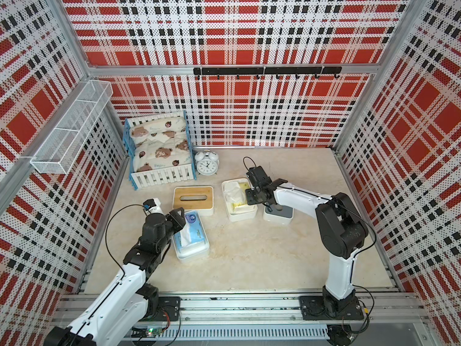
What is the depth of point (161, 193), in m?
1.07
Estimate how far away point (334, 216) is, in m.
0.52
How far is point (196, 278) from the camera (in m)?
0.82
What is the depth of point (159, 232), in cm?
63.7
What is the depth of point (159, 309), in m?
0.74
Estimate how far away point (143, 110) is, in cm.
112.1
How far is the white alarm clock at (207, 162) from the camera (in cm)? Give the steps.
Actual span ~ 13.7 cm
Edge pixels: (207, 149), (207, 176)
Span in pixels = 176 - 149 = 27 px
Focal length ~ 220 px
Distance from the camera = focal length * actual span / span in pixels = 220 * 13.7 / 27 = 111.6 cm
